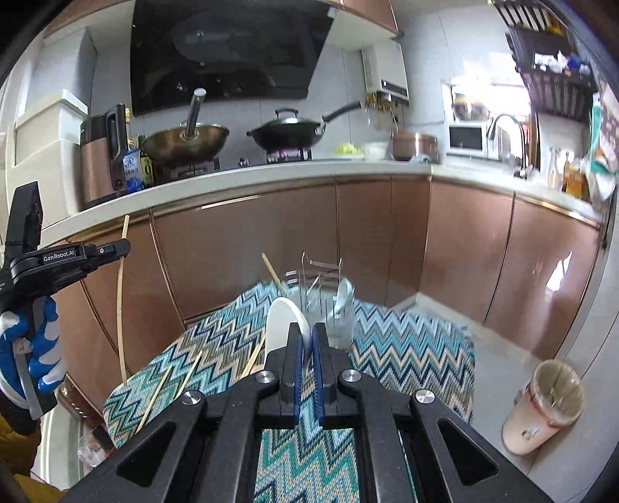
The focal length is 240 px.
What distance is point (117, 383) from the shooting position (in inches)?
21.60

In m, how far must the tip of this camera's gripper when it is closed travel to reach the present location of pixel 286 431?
0.264

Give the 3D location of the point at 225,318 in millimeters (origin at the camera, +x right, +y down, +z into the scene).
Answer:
(-201, 122, 566)

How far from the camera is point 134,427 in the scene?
26.2 centimetres

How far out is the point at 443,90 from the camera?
1.115m

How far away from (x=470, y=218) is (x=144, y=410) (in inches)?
51.12

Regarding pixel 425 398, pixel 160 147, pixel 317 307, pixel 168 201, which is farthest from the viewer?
pixel 160 147

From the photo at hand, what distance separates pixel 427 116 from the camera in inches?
51.70

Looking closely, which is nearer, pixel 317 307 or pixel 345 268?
pixel 317 307

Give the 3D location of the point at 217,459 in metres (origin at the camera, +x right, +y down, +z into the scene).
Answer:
(-0.021, 0.045, 0.040)

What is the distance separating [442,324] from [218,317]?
21.67 inches

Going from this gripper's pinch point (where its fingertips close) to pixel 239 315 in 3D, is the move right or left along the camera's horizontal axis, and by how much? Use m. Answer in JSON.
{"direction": "left", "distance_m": 0.169}

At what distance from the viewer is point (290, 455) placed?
0.255m

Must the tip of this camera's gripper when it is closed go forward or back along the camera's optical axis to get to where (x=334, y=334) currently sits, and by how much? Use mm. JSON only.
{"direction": "forward", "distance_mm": 298}

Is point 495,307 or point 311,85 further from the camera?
point 311,85

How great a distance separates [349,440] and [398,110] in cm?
199.1

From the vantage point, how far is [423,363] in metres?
0.387

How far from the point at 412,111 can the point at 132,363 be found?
219.7 centimetres

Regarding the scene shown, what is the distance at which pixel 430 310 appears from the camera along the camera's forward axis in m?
1.229

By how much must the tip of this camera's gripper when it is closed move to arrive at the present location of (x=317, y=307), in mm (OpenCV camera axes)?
(19, 31, 295)

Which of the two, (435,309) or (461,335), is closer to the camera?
(461,335)

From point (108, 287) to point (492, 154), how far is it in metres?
1.913

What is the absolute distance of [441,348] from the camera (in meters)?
0.415

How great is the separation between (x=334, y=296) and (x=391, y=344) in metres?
0.163

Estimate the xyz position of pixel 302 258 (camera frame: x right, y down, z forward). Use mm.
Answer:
(-12, -35, 780)

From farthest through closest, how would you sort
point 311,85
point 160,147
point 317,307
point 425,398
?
point 311,85, point 160,147, point 317,307, point 425,398

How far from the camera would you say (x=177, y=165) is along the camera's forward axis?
70.0cm
